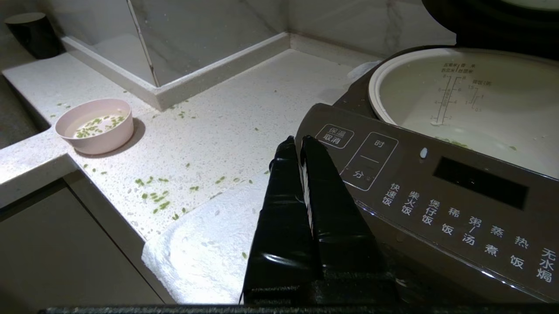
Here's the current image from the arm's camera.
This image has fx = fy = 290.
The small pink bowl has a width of 4.8 inches.
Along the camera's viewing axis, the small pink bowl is 18.1 inches out.
